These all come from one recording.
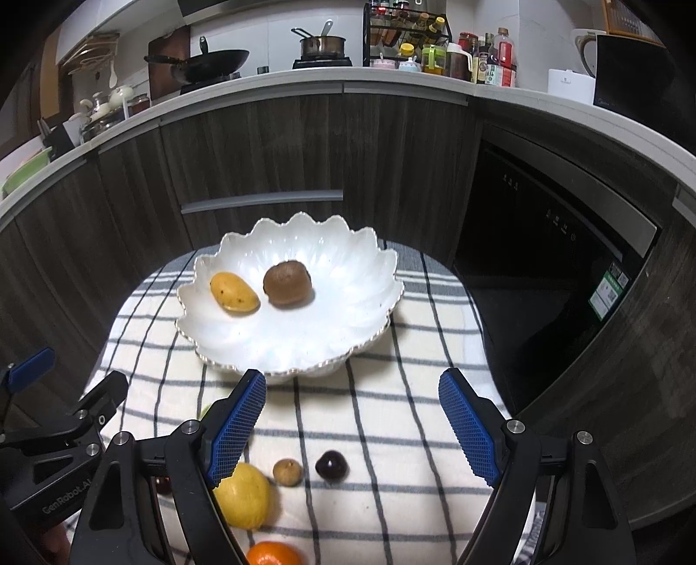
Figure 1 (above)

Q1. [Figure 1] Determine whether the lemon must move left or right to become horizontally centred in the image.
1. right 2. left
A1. 1

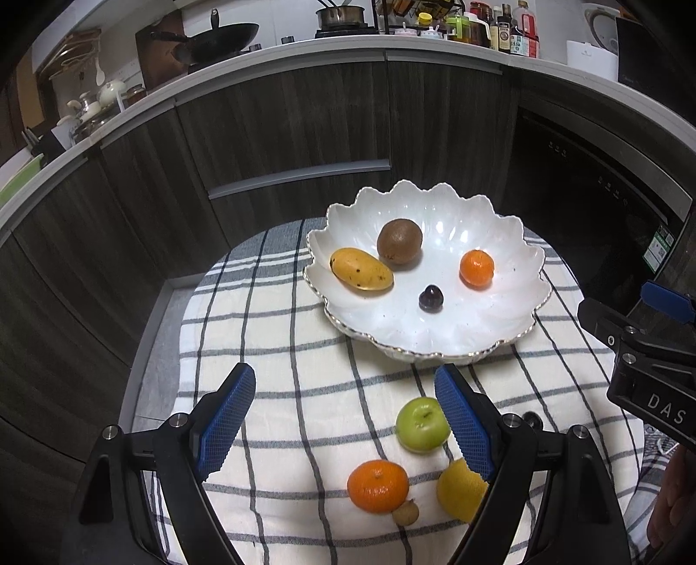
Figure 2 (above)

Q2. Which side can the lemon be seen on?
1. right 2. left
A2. 1

